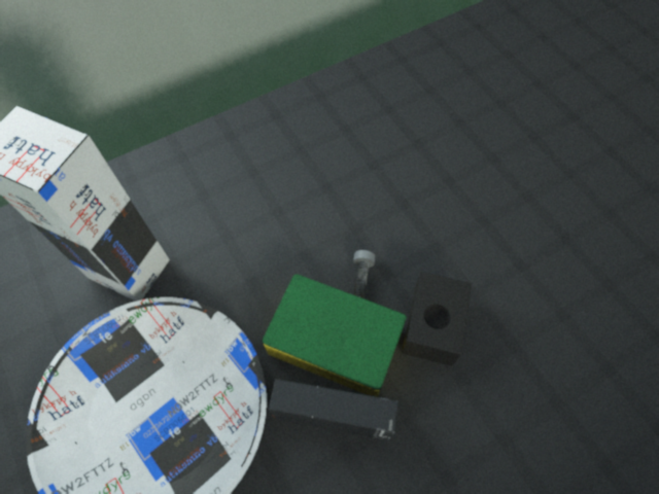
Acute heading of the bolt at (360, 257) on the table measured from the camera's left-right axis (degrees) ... 81 deg
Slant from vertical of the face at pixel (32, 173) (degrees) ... 90 deg
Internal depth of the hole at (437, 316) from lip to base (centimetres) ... 1 cm
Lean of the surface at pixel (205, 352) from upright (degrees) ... 62 deg
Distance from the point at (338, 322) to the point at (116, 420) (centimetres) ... 19 cm
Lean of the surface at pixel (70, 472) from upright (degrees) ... 58 deg
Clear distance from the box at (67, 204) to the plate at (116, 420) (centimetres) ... 1 cm
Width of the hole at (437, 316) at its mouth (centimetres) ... 2 cm
